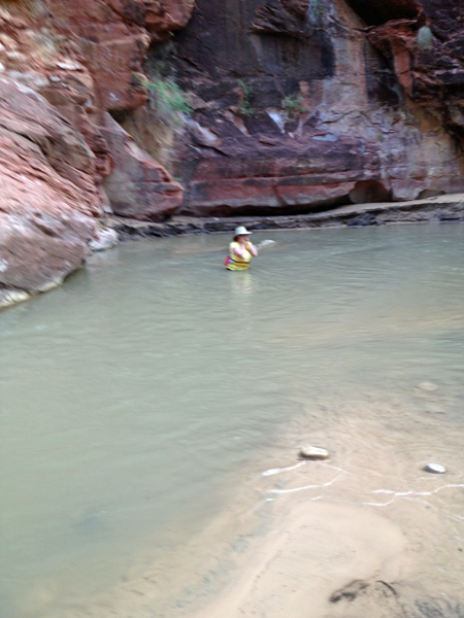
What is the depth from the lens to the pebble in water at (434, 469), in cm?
255.7
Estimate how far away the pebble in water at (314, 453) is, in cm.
275.2
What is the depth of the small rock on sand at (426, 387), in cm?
356.6
